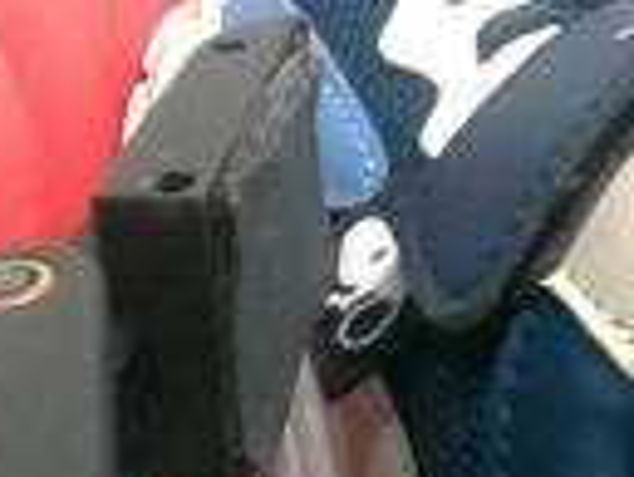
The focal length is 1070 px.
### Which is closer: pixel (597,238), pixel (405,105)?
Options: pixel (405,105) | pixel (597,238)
pixel (597,238)

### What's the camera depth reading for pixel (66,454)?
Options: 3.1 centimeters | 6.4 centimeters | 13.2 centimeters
6.4 centimeters

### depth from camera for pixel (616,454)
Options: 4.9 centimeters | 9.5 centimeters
9.5 centimeters

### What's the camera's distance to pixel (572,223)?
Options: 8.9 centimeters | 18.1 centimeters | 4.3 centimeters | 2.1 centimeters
8.9 centimeters

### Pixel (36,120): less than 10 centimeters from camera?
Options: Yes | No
No

